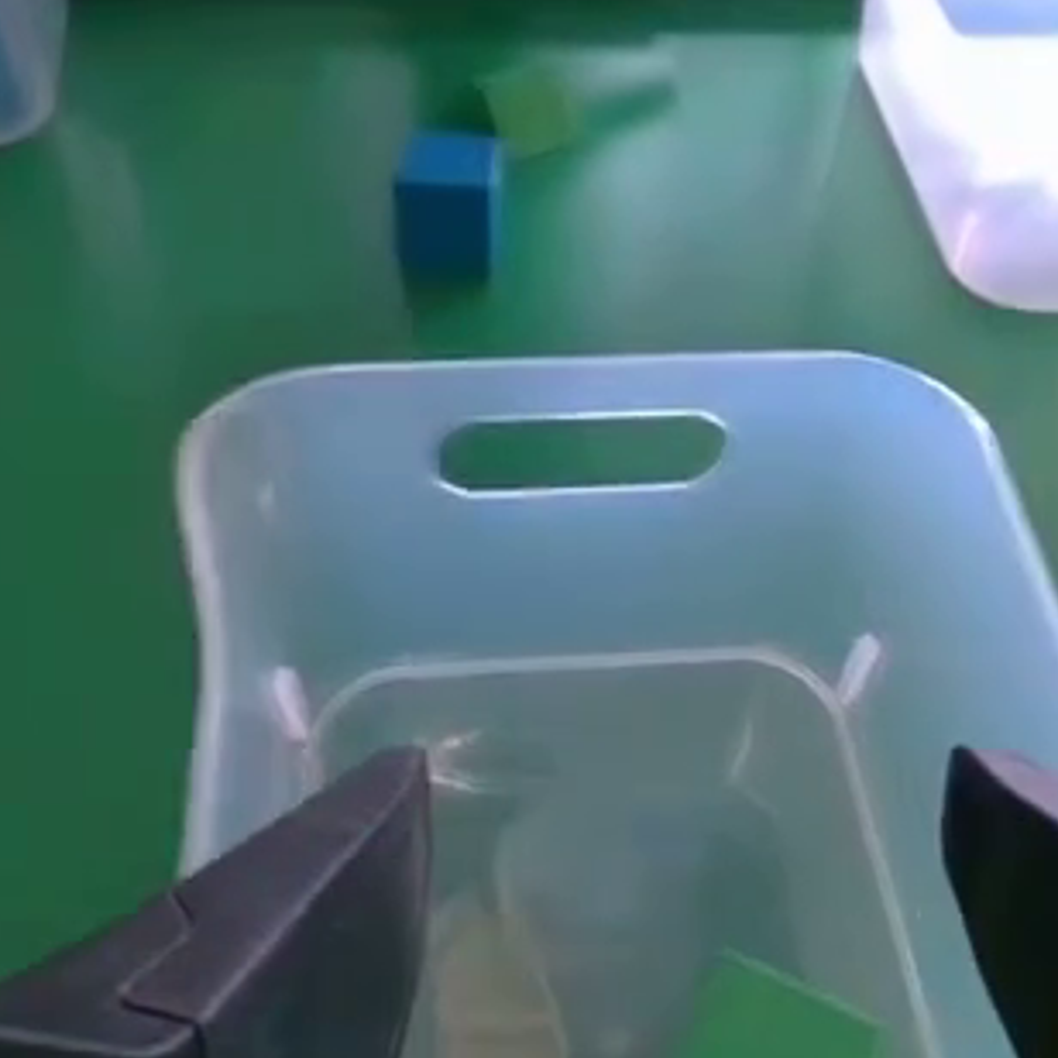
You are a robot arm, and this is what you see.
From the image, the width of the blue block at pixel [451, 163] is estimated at 3.1 centimetres.
